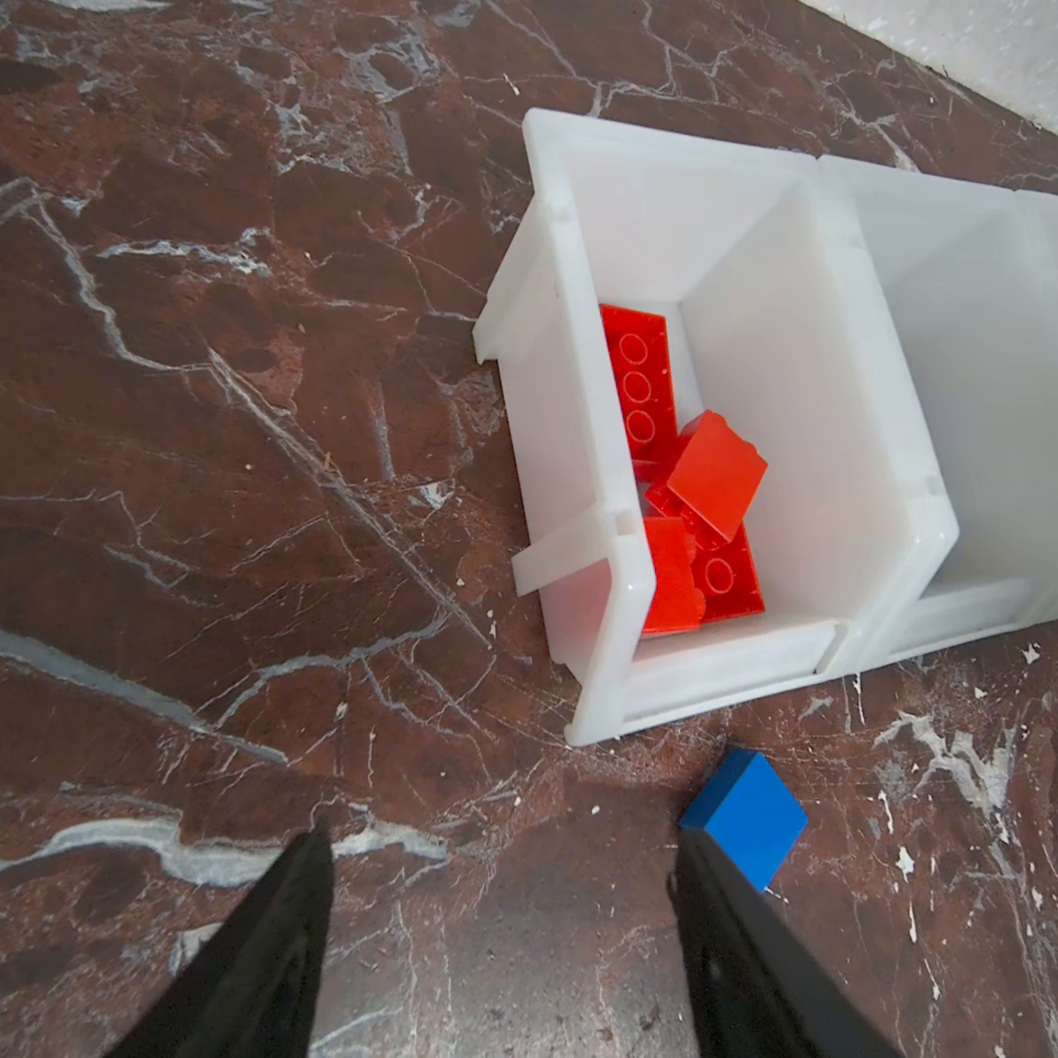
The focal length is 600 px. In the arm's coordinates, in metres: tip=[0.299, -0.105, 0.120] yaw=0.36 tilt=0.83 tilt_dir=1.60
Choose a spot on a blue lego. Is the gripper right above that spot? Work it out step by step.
Blue lego: pixel (745, 816)
Where the gripper would land: (382, 796)
Error right in the image ≈ 0.131 m
Error up in the image ≈ -0.010 m
Image right, in the arm's axes = (cos(yaw), sin(yaw)) = (cos(0.36), sin(0.36)) = (0.936, 0.352)
Image up, in the arm's axes = (-sin(yaw), cos(yaw)) = (-0.352, 0.936)
Move = error right × image right + error up × image up = 0.131 × (0.936, 0.352) + (-0.010) × (-0.352, 0.936) = (0.126, 0.037) m
Goal = tip + move = (0.299, -0.105) + (0.126, 0.037) = (0.425, -0.068) m
Length of the move = √(0.126² + 0.037²) = 0.131 m
Lined up (within 0.02 m)? 0.131 ≥ 0.02, so no
